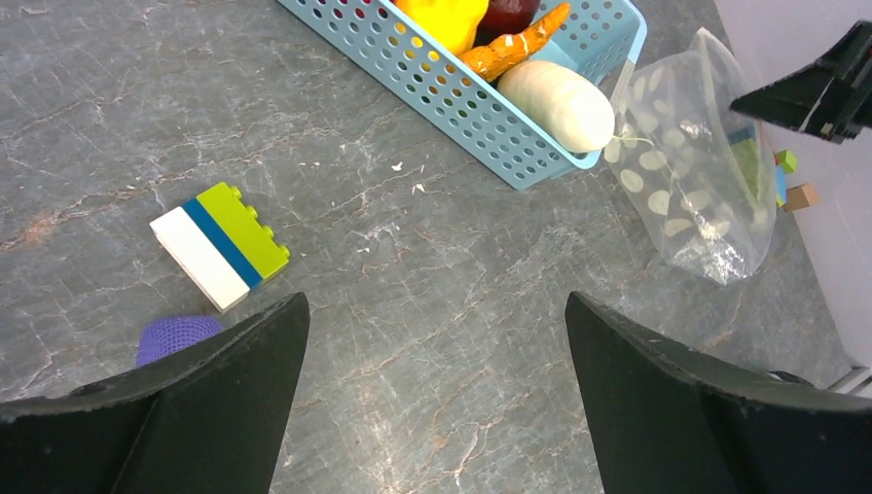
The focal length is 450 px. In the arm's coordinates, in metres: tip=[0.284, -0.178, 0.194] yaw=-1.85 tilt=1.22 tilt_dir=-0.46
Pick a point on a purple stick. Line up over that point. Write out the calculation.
Purple stick: at (177, 336)
Spot straight below the gripper: (325, 346)
Error right in the picture ≈ -0.086 m
Error up in the picture ≈ 0.000 m
Picture right, in the arm's axes = (cos(yaw), sin(yaw)) = (cos(-1.85), sin(-1.85)) = (-0.276, -0.961)
Picture up, in the arm's axes = (-sin(yaw), cos(yaw)) = (0.961, -0.276)
Move = error right × picture right + error up × picture up = -0.086 × (-0.276, -0.961) + 0.000 × (0.961, -0.276) = (0.024, 0.083) m
New position = tip + move = (0.284, -0.178) + (0.024, 0.083) = (0.308, -0.095) m
Length of the move = √(0.024² + 0.083²) = 0.086 m
Lined up to begin with (within 0.02 m)? 0.086 ≥ 0.02, so no
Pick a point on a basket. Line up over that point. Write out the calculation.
Basket: at (452, 98)
Spot straight below the gripper: (325, 346)
Error right in the picture ≈ 0.074 m
Error up in the picture ≈ 0.187 m
Picture right, in the arm's axes = (cos(yaw), sin(yaw)) = (cos(-1.85), sin(-1.85)) = (-0.276, -0.961)
Picture up, in the arm's axes = (-sin(yaw), cos(yaw)) = (0.961, -0.276)
Move = error right × picture right + error up × picture up = 0.074 × (-0.276, -0.961) + 0.187 × (0.961, -0.276) = (0.159, -0.123) m
New position = tip + move = (0.284, -0.178) + (0.159, -0.123) = (0.443, -0.301) m
Length of the move = √(0.159² + (-0.123)²) = 0.201 m
Lined up to begin with (within 0.02 m)? 0.201 ≥ 0.02, so no
